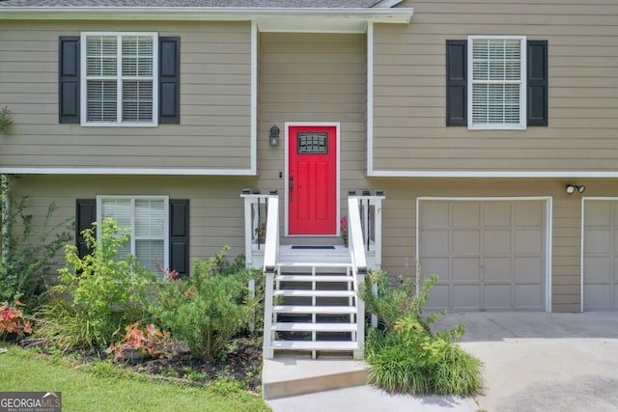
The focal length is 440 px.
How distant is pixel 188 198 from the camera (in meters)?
7.18

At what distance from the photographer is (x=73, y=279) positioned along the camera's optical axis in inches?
218

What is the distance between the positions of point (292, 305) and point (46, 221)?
4094 millimetres

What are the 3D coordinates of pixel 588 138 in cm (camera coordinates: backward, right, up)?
(-688, 438, 106)

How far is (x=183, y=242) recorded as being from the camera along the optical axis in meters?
7.12

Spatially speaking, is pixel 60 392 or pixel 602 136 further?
pixel 602 136

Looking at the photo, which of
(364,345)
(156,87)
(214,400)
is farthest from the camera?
(156,87)

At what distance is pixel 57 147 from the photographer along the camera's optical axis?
6.76 metres

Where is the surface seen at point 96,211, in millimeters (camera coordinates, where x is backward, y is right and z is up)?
(-7109, -3448, -94)

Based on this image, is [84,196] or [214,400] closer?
[214,400]

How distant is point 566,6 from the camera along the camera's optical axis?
270 inches

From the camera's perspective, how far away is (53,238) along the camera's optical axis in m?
7.07

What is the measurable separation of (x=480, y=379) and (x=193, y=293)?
3.29 metres

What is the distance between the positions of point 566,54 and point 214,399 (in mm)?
7036

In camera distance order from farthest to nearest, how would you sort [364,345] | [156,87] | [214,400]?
[156,87] → [364,345] → [214,400]

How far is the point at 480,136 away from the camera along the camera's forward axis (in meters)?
6.86

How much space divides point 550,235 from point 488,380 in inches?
146

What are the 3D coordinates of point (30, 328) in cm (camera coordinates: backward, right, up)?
(-562, -357, -157)

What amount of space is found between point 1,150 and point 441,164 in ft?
22.2

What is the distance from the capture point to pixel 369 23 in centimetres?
679

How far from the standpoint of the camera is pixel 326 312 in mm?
5367

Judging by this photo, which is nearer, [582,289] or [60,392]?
[60,392]

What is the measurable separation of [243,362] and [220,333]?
0.43 metres
